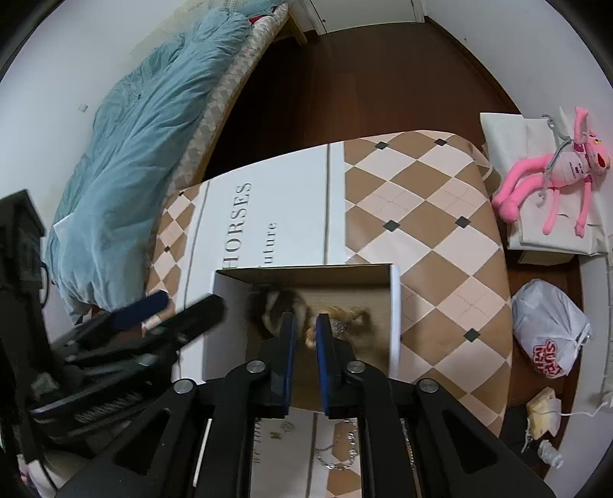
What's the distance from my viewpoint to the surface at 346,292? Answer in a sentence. The surface at 346,292 sits about 24.0 centimetres away.
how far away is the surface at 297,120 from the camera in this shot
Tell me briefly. Depth: 98.9 centimetres.
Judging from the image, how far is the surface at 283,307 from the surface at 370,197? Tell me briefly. Roughly 16.1 centimetres in a straight line.
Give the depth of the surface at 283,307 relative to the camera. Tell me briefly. Approximately 26.2 centimetres.
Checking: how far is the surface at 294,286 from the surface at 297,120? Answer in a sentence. The distance is about 101.1 centimetres.
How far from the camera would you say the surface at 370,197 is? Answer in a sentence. It's about 26.2 centimetres away.
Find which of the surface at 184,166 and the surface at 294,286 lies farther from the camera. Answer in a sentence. The more distant is the surface at 184,166.
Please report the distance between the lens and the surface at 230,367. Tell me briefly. Around 23.5 centimetres.
